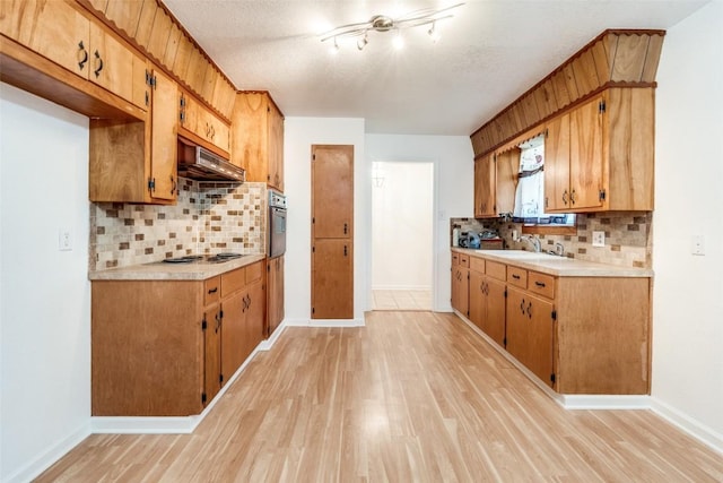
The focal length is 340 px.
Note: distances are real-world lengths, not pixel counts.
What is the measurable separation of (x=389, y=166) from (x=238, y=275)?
4.55 m

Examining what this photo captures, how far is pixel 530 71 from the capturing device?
2.80 metres

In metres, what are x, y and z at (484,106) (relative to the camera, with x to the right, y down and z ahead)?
(1.33, -1.46, 3.64)

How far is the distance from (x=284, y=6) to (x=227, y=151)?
1.65 metres

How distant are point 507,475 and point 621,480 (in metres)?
0.54

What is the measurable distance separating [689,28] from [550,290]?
5.89 ft

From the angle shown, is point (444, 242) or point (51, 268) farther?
point (444, 242)

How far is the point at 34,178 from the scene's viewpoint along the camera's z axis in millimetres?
1636

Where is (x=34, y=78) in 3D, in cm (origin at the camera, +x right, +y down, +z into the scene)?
(-136, -68, 140)

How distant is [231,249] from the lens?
3.33 meters

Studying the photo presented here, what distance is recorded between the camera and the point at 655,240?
2.26 metres

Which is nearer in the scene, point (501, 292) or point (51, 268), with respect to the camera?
point (51, 268)

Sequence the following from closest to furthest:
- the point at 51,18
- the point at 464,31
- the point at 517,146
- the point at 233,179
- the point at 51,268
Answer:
the point at 51,18
the point at 51,268
the point at 464,31
the point at 233,179
the point at 517,146

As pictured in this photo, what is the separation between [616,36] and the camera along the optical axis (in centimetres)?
218

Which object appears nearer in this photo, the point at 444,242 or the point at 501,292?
the point at 501,292

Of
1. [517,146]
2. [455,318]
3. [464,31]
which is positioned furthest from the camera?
[455,318]

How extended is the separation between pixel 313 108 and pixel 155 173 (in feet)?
6.97

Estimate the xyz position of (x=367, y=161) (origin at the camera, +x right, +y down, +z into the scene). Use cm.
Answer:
(9, -112, 471)

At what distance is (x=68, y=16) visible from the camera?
1.46 m

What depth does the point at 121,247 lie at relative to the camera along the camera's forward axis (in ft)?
7.31

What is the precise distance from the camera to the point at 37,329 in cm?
165

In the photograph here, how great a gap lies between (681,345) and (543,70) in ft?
7.27

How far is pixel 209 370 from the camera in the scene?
2154mm
